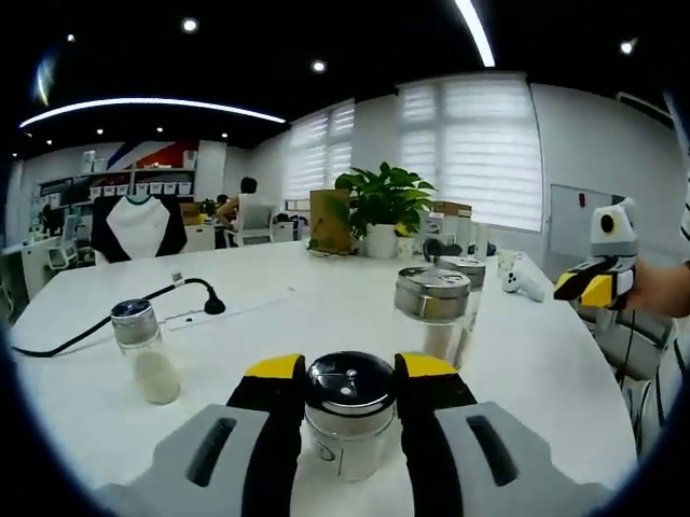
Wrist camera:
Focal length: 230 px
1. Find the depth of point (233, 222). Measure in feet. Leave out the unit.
7.9
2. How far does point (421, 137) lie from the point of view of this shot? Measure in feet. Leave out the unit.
7.5
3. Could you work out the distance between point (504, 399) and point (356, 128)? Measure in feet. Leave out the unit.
10.7
